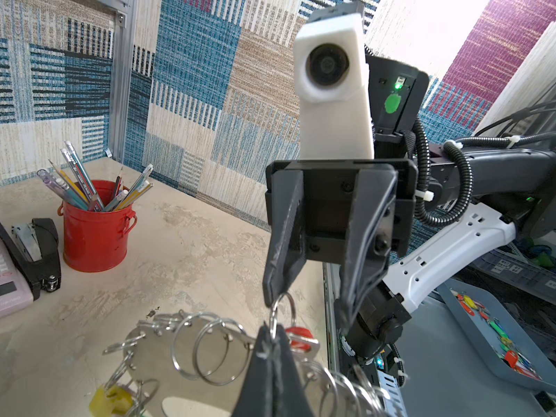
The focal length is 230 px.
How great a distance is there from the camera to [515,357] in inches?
24.82

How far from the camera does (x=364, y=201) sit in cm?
12.4

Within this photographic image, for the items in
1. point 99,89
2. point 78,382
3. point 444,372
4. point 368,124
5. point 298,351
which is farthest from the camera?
point 99,89

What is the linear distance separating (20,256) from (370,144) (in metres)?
0.47

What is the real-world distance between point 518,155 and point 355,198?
0.31m

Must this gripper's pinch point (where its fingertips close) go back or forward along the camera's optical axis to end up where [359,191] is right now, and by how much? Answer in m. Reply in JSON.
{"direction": "forward", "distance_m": 0.033}

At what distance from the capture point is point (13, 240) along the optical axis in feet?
1.16

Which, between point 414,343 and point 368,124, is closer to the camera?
point 368,124

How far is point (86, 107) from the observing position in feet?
1.93

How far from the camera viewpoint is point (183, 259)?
483mm

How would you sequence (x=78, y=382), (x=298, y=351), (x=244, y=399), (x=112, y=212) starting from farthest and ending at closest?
1. (x=112, y=212)
2. (x=78, y=382)
3. (x=298, y=351)
4. (x=244, y=399)

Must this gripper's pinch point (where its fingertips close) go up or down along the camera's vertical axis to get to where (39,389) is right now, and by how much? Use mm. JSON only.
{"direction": "down", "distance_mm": 139}

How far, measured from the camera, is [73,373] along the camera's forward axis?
0.904 ft

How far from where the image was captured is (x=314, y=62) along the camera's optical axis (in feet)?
0.41

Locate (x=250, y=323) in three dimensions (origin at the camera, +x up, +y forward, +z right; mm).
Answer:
(-193, 427, -51)

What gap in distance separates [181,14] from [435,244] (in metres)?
0.73

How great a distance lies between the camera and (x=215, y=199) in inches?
29.71

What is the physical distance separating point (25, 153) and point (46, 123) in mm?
76

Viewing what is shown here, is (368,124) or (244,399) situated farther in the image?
(368,124)

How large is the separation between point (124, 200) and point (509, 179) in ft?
1.75

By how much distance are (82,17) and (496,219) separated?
876 millimetres

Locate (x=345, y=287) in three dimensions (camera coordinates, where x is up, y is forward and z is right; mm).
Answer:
(-30, 97, 27)

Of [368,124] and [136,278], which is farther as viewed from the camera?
[136,278]

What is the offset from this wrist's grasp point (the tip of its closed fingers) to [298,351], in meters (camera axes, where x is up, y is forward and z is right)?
(-0.018, 0.022, 0.014)

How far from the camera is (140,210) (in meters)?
0.55

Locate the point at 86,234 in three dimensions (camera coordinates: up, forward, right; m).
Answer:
(-0.037, 0.347, -0.292)

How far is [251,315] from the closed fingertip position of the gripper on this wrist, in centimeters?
37.4
